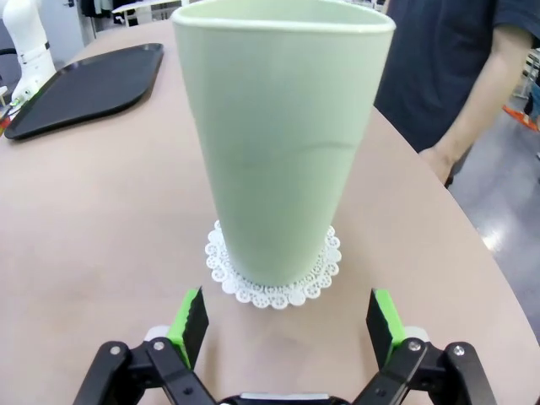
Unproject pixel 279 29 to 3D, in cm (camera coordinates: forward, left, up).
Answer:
(7.1, -0.2, 4.7)

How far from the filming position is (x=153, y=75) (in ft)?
1.396

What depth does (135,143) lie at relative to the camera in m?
0.311

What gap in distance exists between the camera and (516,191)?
1.632 m

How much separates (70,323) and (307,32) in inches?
8.57

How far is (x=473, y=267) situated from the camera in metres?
0.206

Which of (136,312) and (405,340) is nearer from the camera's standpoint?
(405,340)

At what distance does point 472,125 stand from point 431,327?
440 mm

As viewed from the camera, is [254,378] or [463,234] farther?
[463,234]

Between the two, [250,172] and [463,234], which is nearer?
[250,172]

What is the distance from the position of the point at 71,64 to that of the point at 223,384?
28.70 inches

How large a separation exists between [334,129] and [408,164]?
23.0cm

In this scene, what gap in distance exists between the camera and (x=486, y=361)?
0.499 feet

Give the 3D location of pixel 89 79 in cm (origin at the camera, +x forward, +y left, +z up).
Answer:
(47.6, 34.9, 24.9)

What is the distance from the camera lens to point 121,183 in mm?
266

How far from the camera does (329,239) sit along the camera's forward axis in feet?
0.739

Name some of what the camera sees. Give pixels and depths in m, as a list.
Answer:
- mint cup (282, 134): 0.098 m

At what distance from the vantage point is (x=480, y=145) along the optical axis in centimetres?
198.6
